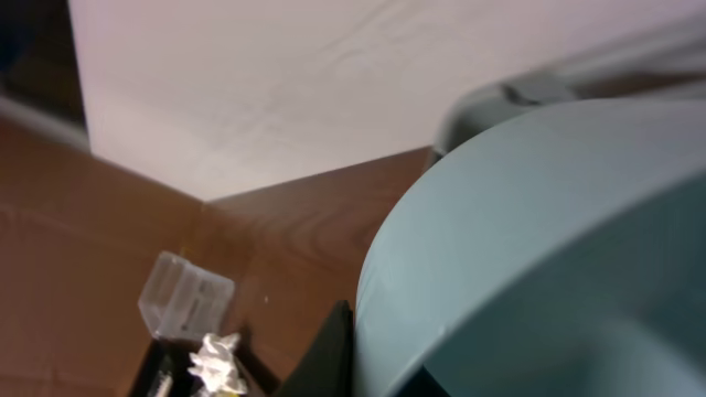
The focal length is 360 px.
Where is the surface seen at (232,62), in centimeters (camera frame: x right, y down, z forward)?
(-11.8, -13.6, 35.9)

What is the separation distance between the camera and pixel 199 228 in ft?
3.726

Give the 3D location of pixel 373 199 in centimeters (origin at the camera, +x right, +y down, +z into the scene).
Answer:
(2.8, 0.2, 43.0)

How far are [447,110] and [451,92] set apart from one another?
2.8cm

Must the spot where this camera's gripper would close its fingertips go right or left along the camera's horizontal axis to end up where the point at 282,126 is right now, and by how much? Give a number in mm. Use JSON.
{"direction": "left", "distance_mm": 86}

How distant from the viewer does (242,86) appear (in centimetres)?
39.9

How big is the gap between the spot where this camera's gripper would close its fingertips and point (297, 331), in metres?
0.379

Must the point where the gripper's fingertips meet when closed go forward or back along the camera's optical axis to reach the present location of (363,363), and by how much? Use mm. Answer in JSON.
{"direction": "back", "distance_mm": 31}

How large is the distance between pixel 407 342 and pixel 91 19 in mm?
458

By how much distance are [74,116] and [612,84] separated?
1.271 metres

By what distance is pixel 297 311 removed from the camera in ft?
1.522

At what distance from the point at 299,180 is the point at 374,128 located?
275 millimetres

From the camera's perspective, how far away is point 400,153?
42.6cm

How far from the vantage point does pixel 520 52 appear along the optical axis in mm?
238

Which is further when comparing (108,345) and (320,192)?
(108,345)

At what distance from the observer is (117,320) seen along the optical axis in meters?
1.028

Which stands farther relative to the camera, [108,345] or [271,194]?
[108,345]

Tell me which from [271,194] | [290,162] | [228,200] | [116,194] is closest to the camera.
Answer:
[290,162]

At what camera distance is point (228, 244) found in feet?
2.689

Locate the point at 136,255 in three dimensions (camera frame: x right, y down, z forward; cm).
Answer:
(-64.8, 17.7, 107.9)

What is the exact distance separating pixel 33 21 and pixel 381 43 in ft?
4.094

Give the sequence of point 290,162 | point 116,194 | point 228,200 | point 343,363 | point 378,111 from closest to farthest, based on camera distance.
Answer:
point 343,363, point 378,111, point 290,162, point 228,200, point 116,194

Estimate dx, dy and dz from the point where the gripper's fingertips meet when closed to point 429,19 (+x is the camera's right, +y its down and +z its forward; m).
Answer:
(0.053, -0.153, 0.142)

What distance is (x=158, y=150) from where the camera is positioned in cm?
77.8

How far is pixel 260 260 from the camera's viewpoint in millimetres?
629

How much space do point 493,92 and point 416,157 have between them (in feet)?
0.644

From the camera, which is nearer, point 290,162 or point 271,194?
point 290,162
